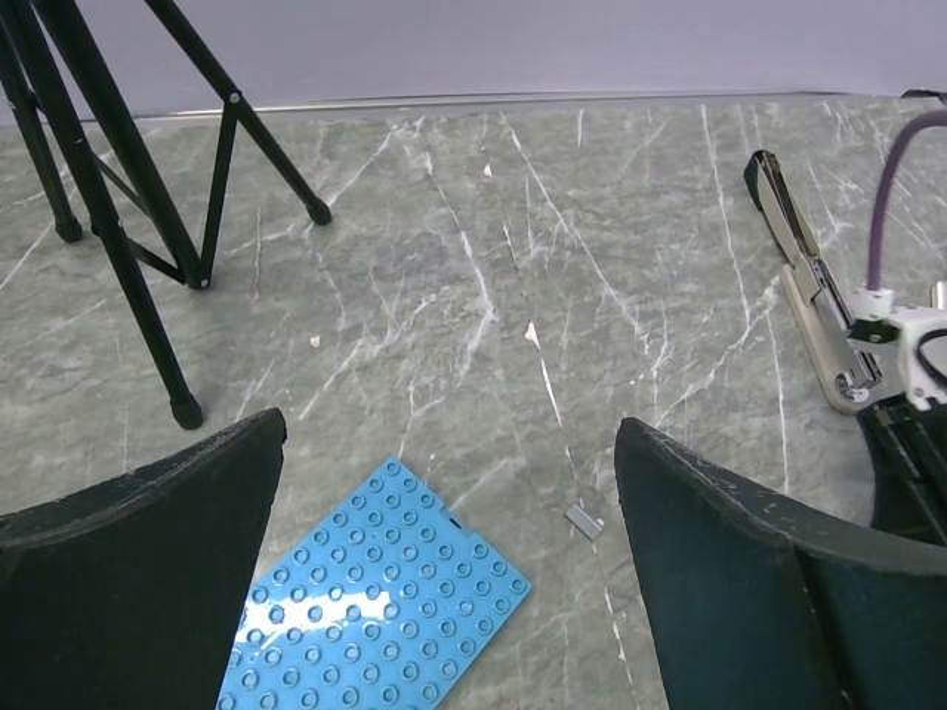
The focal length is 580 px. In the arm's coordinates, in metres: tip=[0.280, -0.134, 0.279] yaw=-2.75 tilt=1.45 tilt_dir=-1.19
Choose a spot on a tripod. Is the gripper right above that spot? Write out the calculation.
Tripod: pixel (27, 65)
Going straight down, the gripper lands at: (416, 602)
Gap right in the image ≈ -0.198 m
Gap up in the image ≈ 0.188 m
Image right, in the arm's axes = (cos(yaw), sin(yaw)) = (cos(-2.75), sin(-2.75)) = (-0.924, -0.382)
Image up, in the arm's axes = (-sin(yaw), cos(yaw)) = (0.382, -0.924)
Move = gap right × image right + gap up × image up = -0.198 × (-0.924, -0.382) + 0.188 × (0.382, -0.924) = (0.255, -0.098) m
Target = tip + move = (0.280, -0.134) + (0.255, -0.098) = (0.535, -0.232) m
Distance to move = √(0.255² + (-0.098)²) = 0.273 m
Lined up (within 0.02 m)? 0.273 ≥ 0.02, so no
